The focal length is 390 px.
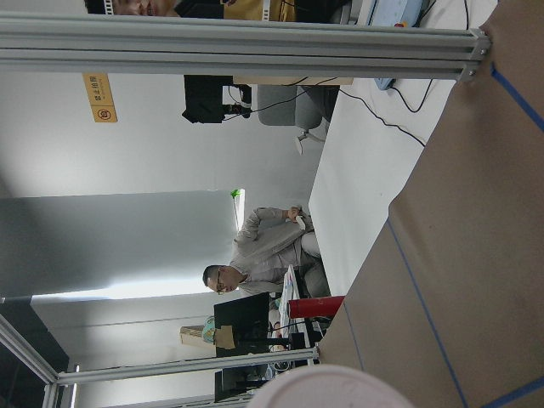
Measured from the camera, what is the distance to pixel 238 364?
1391 mm

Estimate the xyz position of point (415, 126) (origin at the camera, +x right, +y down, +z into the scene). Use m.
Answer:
(0.339, -0.182, 0.937)

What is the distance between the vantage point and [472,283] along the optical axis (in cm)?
60.4

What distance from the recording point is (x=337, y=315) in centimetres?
124.2

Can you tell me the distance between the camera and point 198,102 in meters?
1.276

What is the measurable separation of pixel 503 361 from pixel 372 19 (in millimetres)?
891

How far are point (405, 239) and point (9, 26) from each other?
0.718 m

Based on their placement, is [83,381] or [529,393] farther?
[83,381]

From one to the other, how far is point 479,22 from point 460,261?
1.420 ft

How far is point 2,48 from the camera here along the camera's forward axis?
44.4cm

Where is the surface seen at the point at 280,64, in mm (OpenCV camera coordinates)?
(9, -182, 515)

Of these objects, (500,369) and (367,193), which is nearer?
(500,369)

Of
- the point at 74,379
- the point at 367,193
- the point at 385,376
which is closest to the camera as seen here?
the point at 385,376

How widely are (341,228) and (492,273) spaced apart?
2.997 feet

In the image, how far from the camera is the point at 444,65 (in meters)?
0.549

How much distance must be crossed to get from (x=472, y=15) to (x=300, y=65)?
0.425 metres

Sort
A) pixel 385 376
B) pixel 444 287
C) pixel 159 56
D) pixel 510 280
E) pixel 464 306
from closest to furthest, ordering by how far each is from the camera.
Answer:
pixel 159 56 → pixel 510 280 → pixel 464 306 → pixel 444 287 → pixel 385 376

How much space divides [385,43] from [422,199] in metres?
0.321

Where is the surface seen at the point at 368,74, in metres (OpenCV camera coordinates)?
(0.131, -0.177, 0.541)

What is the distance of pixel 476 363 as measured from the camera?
601 mm

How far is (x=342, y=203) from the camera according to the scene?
1.451m

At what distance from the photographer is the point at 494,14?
0.526 metres
